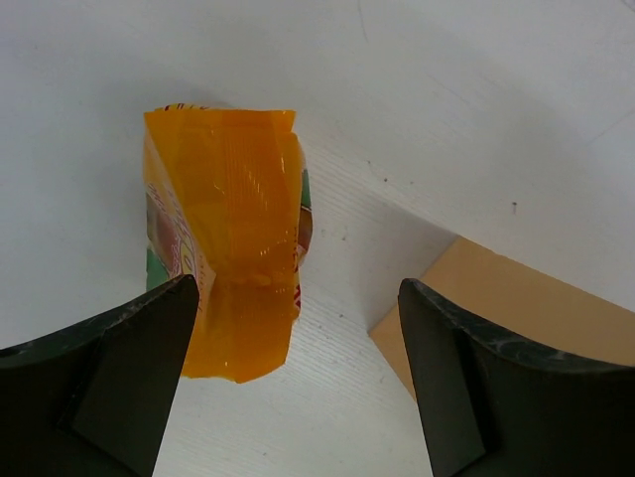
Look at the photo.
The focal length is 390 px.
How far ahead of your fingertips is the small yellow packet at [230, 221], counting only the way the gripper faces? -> Around 18 mm forward.
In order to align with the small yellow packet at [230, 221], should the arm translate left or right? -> Pretty sure it's left.
